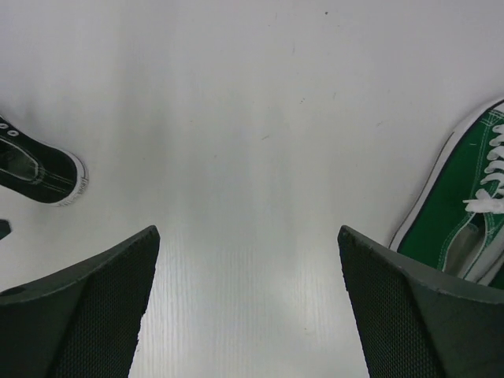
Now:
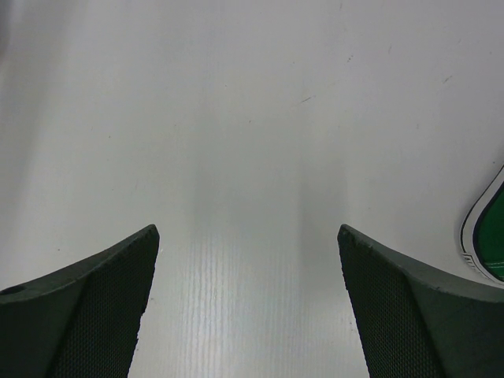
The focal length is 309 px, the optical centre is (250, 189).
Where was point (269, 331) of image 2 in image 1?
[241, 341]
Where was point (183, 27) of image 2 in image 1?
[145, 59]
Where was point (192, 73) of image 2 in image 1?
[158, 108]
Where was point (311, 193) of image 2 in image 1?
[271, 222]
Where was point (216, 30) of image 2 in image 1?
[179, 65]
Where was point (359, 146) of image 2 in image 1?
[310, 181]
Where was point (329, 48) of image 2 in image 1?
[284, 90]
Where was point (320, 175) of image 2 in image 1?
[278, 206]
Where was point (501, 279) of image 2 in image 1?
hidden
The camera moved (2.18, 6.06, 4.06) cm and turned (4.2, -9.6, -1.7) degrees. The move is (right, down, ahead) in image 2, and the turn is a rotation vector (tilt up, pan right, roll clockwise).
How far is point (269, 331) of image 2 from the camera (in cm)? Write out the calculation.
Match in image 1: (241, 341)
Lens distortion: small
With the camera's turn undone = (241, 341) rotated by (-4.2, 9.6, 1.7) degrees = (289, 372)
Disparity in y = 372 - 331 = 41 px
Pixels from centre = 372 - 189 = 183 px
Depth = (focal length * move down - pixels from centre * move ahead) / disparity = (309 * 6.06 - 183 * 4.06) / 41 = (1872.54 - 742.98) / 41 = 1129.56 / 41 = 27.6 cm
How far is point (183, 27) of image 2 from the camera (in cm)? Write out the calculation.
Match in image 1: (145, 59)
Lens distortion: small
With the camera's turn undone = (145, 59) rotated by (-4.2, 9.6, 1.7) degrees = (205, 87)
Disparity in y = 87 - 27 = 60 px
Pixels from centre = 87 - 189 = -102 px
Depth = (focal length * move down - pixels from centre * move ahead) / disparity = (309 * 6.06 - (-102) * 4.06) / 60 = (1872.54 - (-414.12)) / 60 = 2286.66 / 60 = 38.1 cm
